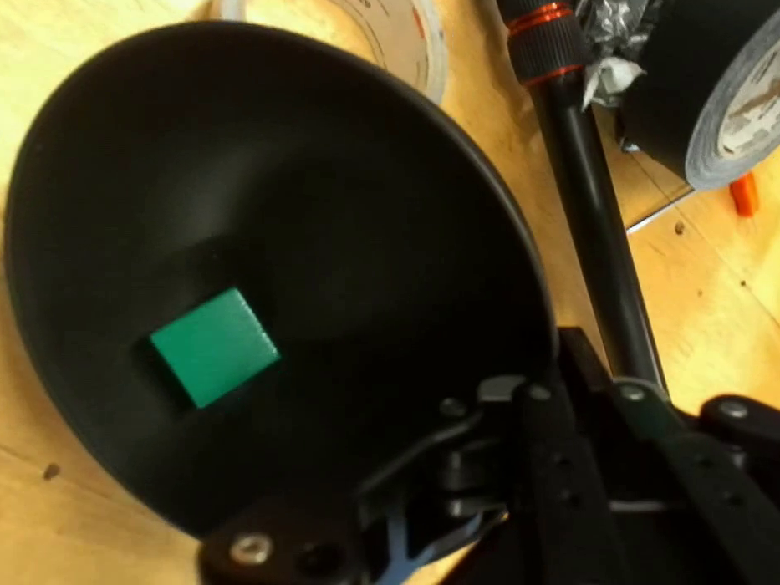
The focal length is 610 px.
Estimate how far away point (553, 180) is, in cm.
35.2
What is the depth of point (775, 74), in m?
0.352
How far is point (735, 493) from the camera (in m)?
0.090
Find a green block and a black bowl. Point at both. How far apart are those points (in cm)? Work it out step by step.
Green block: at (214, 345), depth ≈ 21.2 cm
Black bowl: at (240, 164), depth ≈ 19.4 cm
Gap in the image plane ≈ 6.1 cm
Depth gap = 21.2 − 19.4 = 1.8 cm
Distance = √(gap in the image plane² + depth gap²) = √(6.1² + 1.8²) = 6.4 cm
